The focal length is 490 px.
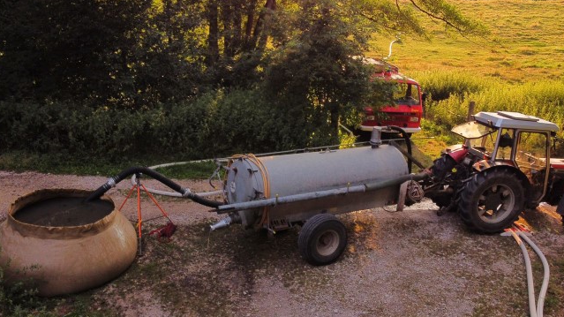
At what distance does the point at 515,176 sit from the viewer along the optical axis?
9.73m

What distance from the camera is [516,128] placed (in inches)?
380

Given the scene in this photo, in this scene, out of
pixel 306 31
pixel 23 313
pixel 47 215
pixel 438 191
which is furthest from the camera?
pixel 306 31

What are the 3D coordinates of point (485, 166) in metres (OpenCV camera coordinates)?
(3.99, 0.16, 9.72)

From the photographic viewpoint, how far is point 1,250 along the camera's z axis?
6997mm

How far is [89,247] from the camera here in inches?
284

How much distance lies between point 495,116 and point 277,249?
16.8 feet

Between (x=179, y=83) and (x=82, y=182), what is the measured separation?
464 cm

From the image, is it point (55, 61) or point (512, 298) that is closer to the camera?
point (512, 298)

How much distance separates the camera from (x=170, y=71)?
48.2ft

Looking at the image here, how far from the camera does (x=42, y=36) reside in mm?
13462

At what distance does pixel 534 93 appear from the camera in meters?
19.6

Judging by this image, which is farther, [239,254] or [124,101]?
[124,101]

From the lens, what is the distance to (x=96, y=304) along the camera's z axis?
712cm

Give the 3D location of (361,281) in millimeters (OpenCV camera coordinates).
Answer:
(1321, 2043, 8151)

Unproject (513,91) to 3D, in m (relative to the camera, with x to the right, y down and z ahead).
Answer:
(9.41, -2.73, 20.19)

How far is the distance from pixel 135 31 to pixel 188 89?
2237 mm

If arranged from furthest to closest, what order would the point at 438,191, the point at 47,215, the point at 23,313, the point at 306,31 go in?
the point at 306,31, the point at 438,191, the point at 47,215, the point at 23,313

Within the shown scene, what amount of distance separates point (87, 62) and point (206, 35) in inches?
199

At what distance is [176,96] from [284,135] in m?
3.74

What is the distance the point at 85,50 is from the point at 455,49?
28.5 m

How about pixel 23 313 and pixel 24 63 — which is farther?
pixel 24 63

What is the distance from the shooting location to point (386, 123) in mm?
15559
